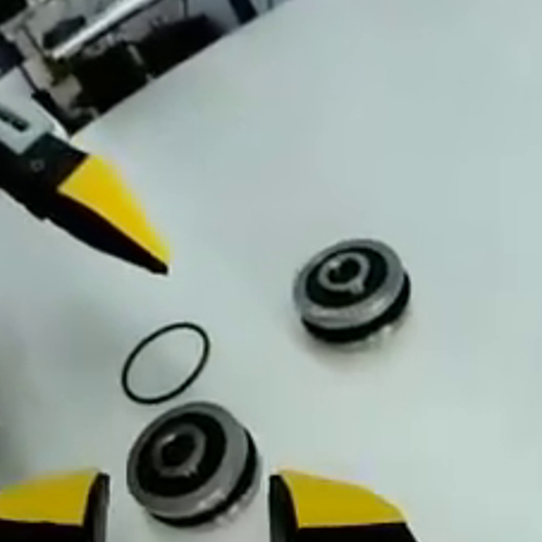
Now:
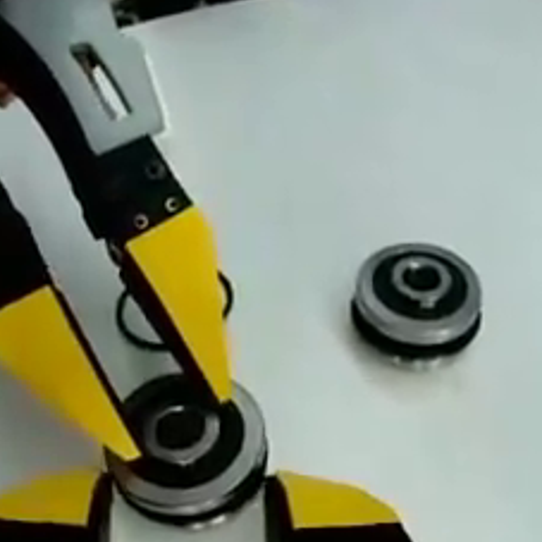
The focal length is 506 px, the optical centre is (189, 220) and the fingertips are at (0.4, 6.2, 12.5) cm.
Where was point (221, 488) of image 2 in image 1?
[214, 488]
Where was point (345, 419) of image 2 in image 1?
[314, 407]
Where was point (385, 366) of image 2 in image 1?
[339, 352]
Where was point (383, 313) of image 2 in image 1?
[321, 312]
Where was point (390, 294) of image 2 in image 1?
[323, 295]
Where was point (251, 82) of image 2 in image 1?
[191, 145]
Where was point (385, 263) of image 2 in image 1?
[313, 272]
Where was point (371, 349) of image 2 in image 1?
[325, 343]
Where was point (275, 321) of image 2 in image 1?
[241, 345]
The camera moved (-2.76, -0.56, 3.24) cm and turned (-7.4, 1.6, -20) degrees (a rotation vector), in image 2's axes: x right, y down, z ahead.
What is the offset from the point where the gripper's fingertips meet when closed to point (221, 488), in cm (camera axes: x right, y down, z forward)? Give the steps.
Same point in image 1: (214, 488)
Lens distortion: too large to triangulate
Depth by eye ~ 10.6 cm
Right of the camera ~ 0.7 cm
Down from the camera ~ 6.2 cm
Offset = (right, down, depth) - fingertips = (0.7, 6.2, 10.6) - (0.4, 6.2, 12.5) = (0.3, 0.0, -1.9) cm
Between the fingers? yes
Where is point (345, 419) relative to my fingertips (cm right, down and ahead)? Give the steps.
Same point in image 1: (314, 407)
Lens distortion: too large to triangulate
Depth by eye ~ 13.1 cm
Right of the camera ~ 4.4 cm
Down from the camera ~ 5.6 cm
Offset = (right, down, depth) - fingertips = (4.4, 5.6, 13.1) - (0.4, 6.2, 12.5) = (4.0, -0.6, 0.6) cm
Between the fingers? maybe
